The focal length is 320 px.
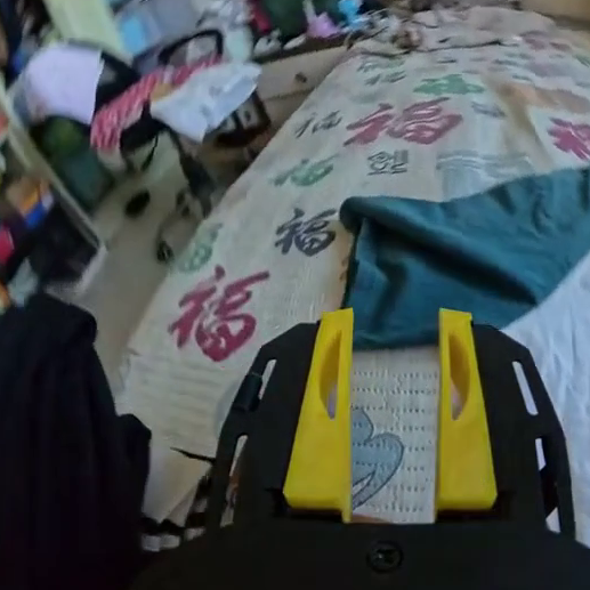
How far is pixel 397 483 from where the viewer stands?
23.5cm

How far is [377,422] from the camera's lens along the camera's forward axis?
27.5cm

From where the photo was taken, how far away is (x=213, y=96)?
3.588 ft

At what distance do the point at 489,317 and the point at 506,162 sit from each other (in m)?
0.321

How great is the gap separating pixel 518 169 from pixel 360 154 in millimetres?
297

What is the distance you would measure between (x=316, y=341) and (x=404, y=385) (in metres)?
0.216

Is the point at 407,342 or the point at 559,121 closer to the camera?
the point at 407,342

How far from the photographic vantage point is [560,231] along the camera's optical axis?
0.301m

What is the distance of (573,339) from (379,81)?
97.3 cm

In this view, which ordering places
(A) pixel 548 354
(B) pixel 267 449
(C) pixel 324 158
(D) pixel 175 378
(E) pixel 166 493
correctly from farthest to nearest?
1. (C) pixel 324 158
2. (D) pixel 175 378
3. (E) pixel 166 493
4. (A) pixel 548 354
5. (B) pixel 267 449

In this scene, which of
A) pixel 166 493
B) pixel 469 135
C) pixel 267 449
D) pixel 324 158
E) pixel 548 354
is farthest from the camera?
pixel 324 158

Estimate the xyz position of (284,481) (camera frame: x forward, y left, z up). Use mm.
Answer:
(67, 5, -42)

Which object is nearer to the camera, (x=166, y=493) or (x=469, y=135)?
(x=166, y=493)

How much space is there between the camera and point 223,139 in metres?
2.074

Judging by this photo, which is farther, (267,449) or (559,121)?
(559,121)

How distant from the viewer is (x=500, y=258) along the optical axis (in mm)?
296

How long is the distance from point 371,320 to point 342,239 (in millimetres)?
149

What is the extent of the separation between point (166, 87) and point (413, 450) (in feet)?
5.639

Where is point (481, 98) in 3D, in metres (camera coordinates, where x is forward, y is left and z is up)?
(0.597, -0.412, 0.489)

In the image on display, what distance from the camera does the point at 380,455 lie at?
0.838 ft

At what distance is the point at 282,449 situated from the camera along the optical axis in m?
0.074

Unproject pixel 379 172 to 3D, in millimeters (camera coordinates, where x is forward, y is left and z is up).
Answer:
(514, -135, 211)

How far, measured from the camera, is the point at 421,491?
0.731ft
